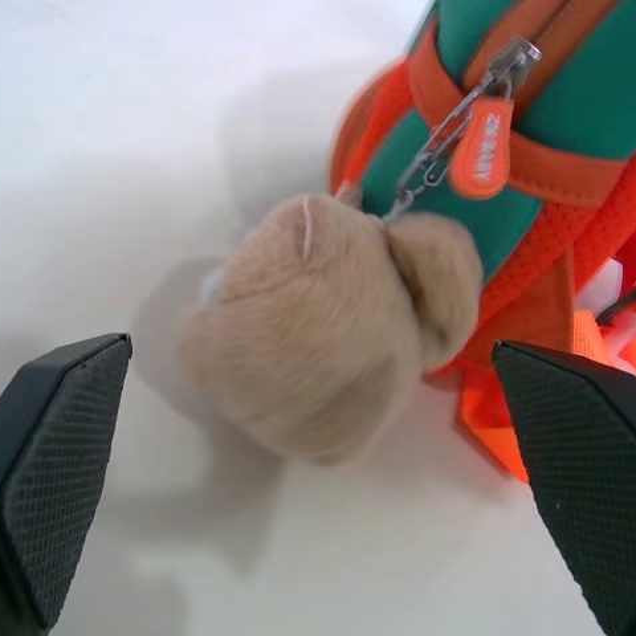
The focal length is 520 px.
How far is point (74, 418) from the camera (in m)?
0.076
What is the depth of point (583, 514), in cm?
7.4
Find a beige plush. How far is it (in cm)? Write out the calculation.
Position in the image: (316, 326)
Endpoints: (231, 422), (426, 213)
Span in pixels = √((426 − 231)² + (422 − 213)²) = 286 px
Physical span ≈ 7.3 cm
Depth = focal length × physical span ÷ span in pixels = 520 × 7.3 ÷ 286 = 13.3 cm
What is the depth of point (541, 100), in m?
0.120
